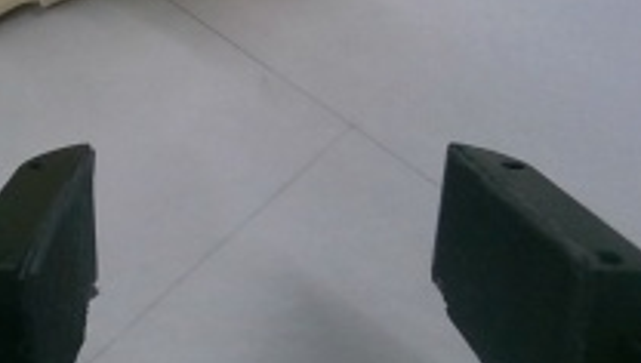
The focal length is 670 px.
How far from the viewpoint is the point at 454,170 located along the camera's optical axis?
99 mm

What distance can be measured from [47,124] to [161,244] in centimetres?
4.8

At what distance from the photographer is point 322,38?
0.18m

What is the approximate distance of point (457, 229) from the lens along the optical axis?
99mm

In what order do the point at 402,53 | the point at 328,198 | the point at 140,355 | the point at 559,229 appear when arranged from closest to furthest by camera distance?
the point at 559,229, the point at 140,355, the point at 328,198, the point at 402,53

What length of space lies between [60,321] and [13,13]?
0.454 feet

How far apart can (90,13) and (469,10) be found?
10.6cm

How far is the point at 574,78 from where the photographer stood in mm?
177

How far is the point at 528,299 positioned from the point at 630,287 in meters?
0.01

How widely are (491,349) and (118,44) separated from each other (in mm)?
129

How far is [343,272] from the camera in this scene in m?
0.15

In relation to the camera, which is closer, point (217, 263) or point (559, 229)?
point (559, 229)

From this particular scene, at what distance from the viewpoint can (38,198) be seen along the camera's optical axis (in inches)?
3.11

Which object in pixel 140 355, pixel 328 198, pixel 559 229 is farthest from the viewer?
pixel 328 198

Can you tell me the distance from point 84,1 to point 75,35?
0.01 meters

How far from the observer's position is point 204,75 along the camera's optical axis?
175 mm

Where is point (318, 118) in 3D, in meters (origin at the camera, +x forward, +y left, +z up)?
(0.168, 0.001, 0.016)

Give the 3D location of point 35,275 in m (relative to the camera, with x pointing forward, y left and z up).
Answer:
(0.066, 0.030, -0.010)

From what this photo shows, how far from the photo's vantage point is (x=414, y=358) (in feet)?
0.45

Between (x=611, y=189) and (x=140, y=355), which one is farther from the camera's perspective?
(x=611, y=189)

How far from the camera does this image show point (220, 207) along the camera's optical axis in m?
0.15

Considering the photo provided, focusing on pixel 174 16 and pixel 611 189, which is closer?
pixel 611 189

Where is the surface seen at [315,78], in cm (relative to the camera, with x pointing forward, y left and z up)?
(17.6, 0.2, 2.7)
